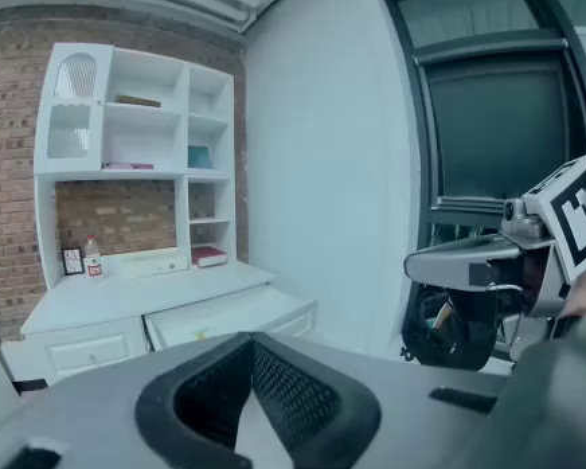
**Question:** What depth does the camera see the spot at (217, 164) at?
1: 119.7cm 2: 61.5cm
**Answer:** 1

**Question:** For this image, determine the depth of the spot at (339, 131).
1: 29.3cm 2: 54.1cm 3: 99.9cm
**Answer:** 3

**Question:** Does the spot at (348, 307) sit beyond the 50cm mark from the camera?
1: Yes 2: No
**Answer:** 1

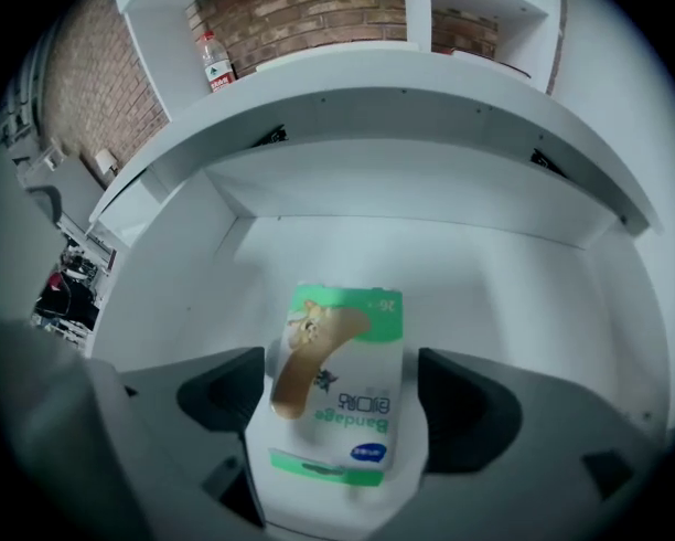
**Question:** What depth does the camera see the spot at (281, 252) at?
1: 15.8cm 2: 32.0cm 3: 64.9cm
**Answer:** 1

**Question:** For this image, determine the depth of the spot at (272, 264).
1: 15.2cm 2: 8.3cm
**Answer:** 1

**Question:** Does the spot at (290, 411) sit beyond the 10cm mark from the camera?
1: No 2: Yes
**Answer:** 1

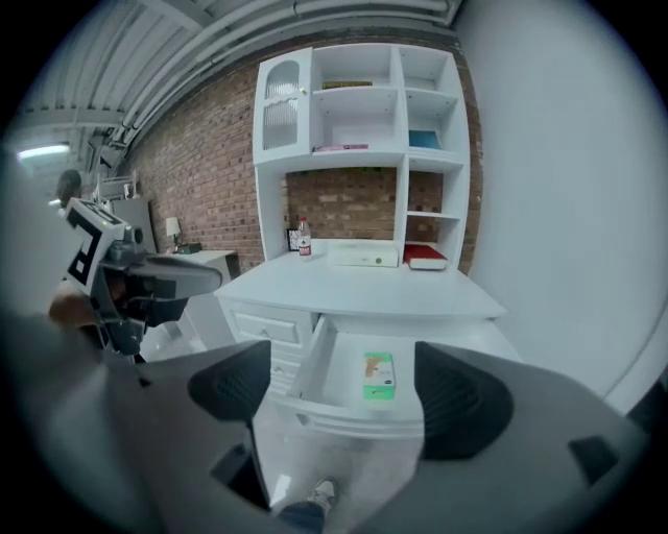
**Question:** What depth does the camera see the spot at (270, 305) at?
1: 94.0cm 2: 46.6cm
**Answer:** 2

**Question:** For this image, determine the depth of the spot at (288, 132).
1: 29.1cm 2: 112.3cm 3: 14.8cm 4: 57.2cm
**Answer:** 4

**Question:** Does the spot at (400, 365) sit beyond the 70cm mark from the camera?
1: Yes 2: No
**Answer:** 2

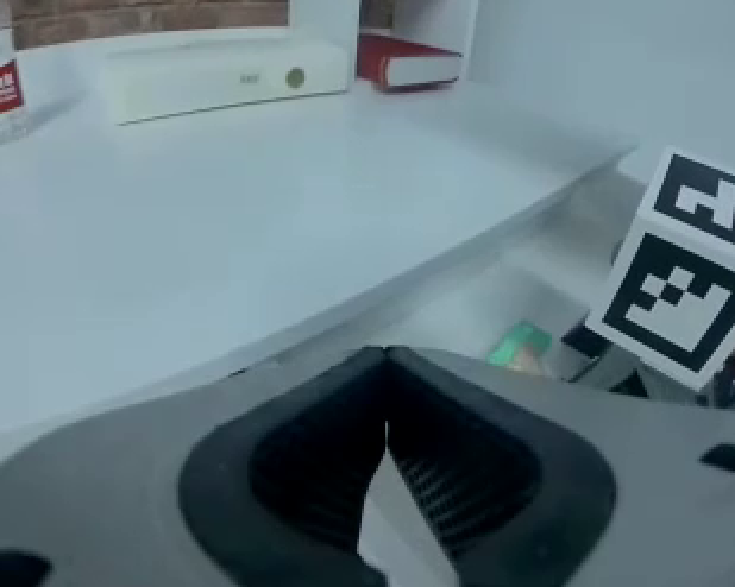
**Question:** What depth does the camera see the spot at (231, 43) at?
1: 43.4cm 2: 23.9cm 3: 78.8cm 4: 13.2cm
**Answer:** 1

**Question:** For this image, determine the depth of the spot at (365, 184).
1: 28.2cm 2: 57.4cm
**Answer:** 1

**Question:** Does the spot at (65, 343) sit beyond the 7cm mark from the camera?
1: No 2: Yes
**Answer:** 2

